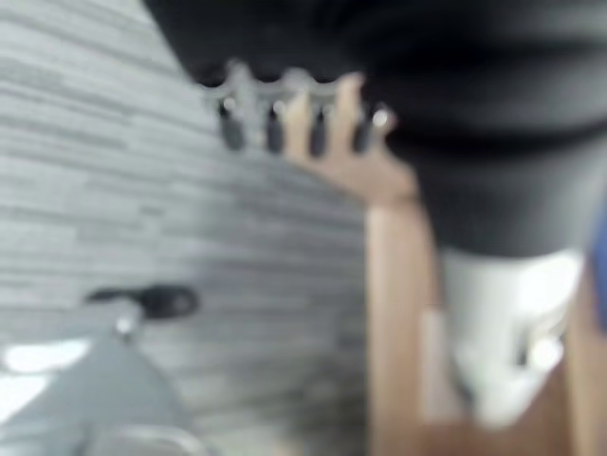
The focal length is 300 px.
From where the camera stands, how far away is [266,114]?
0.474 feet

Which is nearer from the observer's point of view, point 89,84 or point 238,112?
point 238,112

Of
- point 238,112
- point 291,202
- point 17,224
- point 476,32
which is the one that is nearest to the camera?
point 476,32

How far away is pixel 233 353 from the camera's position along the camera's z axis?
58.0 centimetres

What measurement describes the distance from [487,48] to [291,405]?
2.267 ft

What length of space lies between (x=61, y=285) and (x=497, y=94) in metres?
0.577

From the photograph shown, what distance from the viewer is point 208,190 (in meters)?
0.580

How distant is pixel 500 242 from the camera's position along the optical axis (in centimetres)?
12.1

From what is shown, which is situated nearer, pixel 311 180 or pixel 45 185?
pixel 45 185

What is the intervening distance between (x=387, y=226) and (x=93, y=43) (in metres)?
0.688

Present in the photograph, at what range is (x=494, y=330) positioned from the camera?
0.545 feet

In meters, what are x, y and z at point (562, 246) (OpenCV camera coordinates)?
(0.100, 0.001, 0.117)

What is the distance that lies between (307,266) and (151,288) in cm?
30.8

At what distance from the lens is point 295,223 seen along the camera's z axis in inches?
25.99

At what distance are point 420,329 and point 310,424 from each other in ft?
1.068

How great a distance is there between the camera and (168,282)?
1.715 feet

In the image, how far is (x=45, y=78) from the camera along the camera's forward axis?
0.477m

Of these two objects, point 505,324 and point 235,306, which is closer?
point 505,324

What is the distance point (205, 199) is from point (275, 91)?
0.481 m

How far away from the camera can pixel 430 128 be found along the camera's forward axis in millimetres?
102

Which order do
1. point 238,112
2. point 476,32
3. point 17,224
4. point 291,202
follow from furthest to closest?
1. point 291,202
2. point 17,224
3. point 238,112
4. point 476,32

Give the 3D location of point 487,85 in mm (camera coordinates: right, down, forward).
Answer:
(47, -42, 80)

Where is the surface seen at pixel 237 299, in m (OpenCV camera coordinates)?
(-0.143, 0.108, 0.583)
